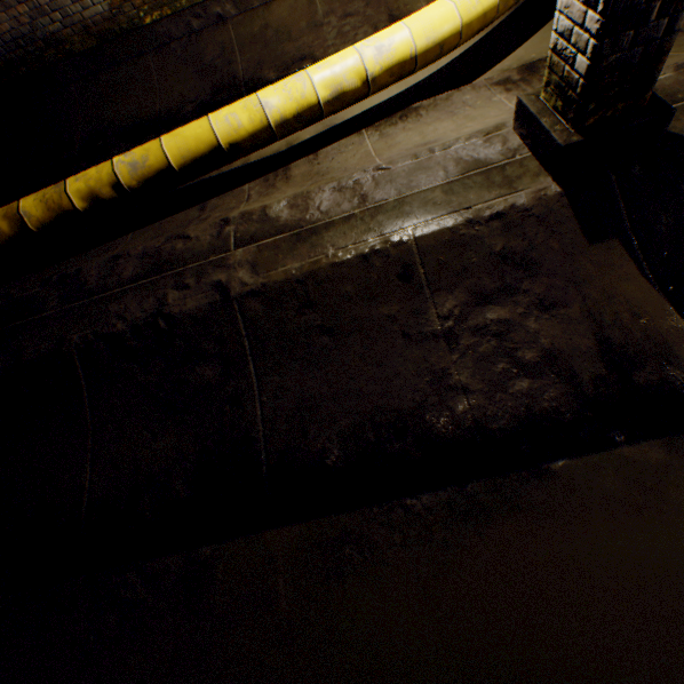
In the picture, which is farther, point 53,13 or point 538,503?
point 53,13

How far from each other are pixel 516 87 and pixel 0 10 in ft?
21.6

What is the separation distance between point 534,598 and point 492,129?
9.58ft

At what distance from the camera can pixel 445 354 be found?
224 cm

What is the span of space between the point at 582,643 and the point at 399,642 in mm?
810

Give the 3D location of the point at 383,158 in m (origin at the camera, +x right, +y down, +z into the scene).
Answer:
(0.36, -1.57, 3.09)

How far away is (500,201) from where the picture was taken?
230cm

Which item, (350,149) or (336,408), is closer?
(336,408)

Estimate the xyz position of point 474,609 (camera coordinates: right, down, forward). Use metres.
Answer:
(0.64, 1.28, 1.77)

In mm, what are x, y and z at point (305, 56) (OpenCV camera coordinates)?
(-469, -3738, 4725)

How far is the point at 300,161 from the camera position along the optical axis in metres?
3.63

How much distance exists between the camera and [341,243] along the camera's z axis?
248 cm

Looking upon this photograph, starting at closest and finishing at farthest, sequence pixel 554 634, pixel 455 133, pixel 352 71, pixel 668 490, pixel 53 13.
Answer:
pixel 554 634 < pixel 668 490 < pixel 455 133 < pixel 352 71 < pixel 53 13

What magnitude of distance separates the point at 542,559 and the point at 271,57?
6.13 meters

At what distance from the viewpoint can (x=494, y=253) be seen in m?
2.28

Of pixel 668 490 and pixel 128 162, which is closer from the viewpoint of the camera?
pixel 668 490

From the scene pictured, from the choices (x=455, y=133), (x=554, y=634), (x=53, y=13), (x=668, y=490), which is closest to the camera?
(x=554, y=634)

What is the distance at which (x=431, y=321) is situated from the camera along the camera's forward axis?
231cm

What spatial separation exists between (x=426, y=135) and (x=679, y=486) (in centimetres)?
309

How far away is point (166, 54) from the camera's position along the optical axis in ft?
17.2

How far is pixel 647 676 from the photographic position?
152 cm

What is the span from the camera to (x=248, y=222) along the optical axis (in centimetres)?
284

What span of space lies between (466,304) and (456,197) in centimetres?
74
